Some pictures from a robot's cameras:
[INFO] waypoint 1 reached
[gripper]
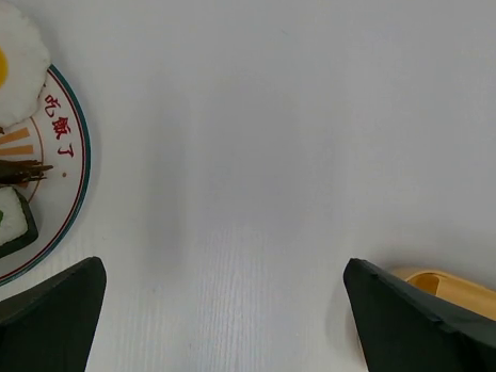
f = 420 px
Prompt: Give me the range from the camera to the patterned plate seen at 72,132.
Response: About 310 mm.

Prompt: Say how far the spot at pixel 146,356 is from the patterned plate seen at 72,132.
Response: About 183 mm.

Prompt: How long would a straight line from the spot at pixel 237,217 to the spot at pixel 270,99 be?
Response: About 107 mm.

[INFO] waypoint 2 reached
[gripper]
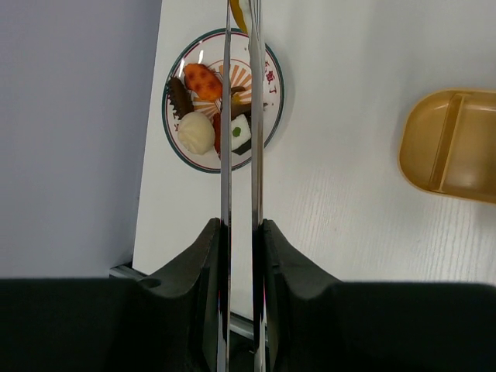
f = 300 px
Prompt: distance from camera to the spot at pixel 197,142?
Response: About 406 mm.

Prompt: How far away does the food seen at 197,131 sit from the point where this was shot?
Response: About 403 mm.

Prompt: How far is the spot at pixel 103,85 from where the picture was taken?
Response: About 479 mm.

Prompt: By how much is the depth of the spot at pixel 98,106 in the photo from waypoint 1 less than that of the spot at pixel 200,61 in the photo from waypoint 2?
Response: 113 mm.

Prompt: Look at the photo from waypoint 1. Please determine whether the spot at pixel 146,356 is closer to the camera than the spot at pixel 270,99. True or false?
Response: True.

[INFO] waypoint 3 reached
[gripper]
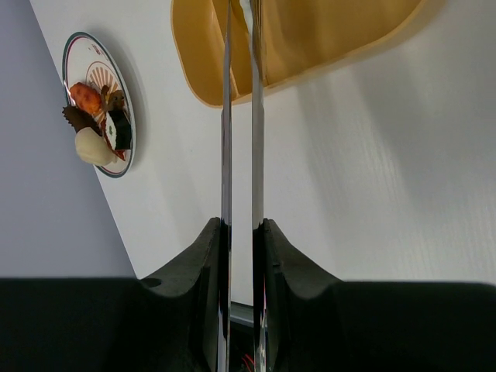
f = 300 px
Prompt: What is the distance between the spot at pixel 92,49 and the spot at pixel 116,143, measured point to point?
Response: About 133 mm.

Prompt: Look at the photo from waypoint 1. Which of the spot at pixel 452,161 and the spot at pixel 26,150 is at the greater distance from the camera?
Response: The spot at pixel 452,161.

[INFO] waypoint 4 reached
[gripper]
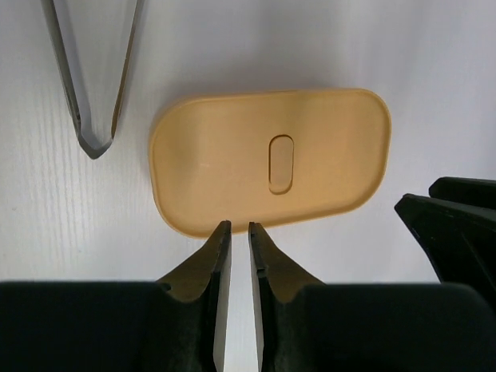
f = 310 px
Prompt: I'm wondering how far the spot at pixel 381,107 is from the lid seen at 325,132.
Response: About 51 mm.

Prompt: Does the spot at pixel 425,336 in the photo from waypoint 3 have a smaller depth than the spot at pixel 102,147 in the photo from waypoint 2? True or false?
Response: True.

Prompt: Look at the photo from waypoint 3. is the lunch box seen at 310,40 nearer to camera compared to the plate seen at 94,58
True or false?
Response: True.

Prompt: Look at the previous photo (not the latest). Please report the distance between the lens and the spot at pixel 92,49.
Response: About 398 mm.

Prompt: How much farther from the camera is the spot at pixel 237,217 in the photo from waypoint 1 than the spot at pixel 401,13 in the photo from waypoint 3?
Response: 182 mm.

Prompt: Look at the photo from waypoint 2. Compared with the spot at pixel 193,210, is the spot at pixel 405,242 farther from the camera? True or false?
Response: False.

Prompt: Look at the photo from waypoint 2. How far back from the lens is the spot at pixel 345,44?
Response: About 363 mm.

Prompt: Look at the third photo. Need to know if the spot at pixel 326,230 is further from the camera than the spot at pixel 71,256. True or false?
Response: False.

